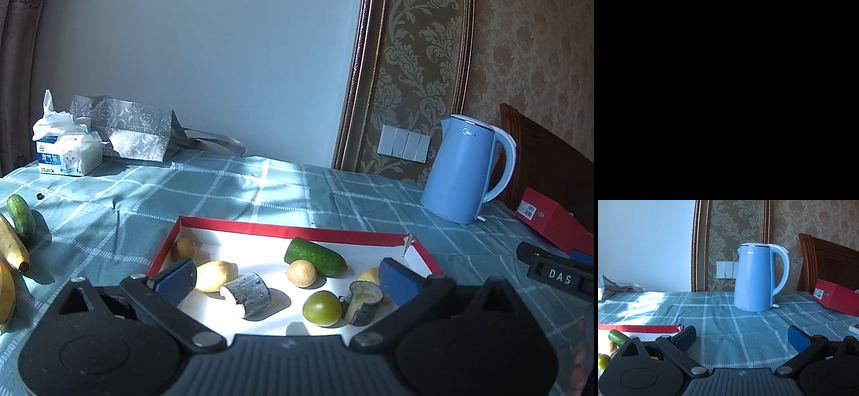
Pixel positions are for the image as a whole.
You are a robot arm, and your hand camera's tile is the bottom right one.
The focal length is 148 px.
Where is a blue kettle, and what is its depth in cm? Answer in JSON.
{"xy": [756, 277], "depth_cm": 49.0}
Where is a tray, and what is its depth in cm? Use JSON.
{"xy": [645, 328], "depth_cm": 27.9}
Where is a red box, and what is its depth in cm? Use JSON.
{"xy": [845, 299], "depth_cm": 46.7}
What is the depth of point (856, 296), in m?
0.457
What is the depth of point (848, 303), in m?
0.468
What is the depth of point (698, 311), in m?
0.466
